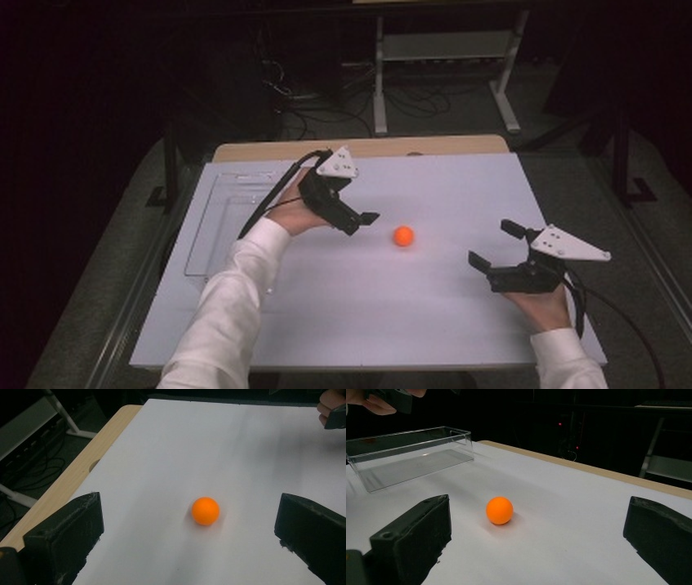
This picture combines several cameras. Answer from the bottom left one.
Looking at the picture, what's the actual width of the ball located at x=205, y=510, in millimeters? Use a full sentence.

The real-world width of the ball located at x=205, y=510 is close to 40 millimeters.

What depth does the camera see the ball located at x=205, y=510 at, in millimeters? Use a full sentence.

Measured from the camera, the ball located at x=205, y=510 is 243 millimeters away.

